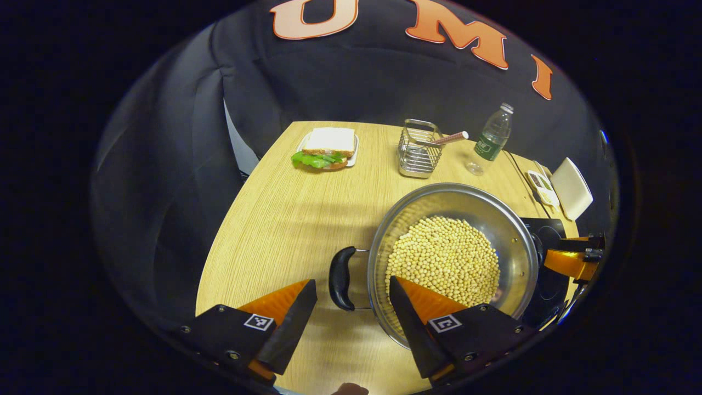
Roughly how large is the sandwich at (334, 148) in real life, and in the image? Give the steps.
True size ≈ 10.8 cm
Edges: (301, 148), (354, 148)
Size in the image = 354 - 301 = 53 px
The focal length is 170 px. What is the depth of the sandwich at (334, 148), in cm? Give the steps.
Depth = focal length · true size / size in the image = 170 · 10.8 / 53 = 34.6 cm
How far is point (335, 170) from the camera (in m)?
0.374
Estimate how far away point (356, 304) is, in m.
0.198
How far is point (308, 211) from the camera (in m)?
0.306
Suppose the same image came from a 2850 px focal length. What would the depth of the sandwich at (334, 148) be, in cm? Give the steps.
Depth = focal length · true size / size in the image = 2850 · 10.8 / 53 = 580.8 cm
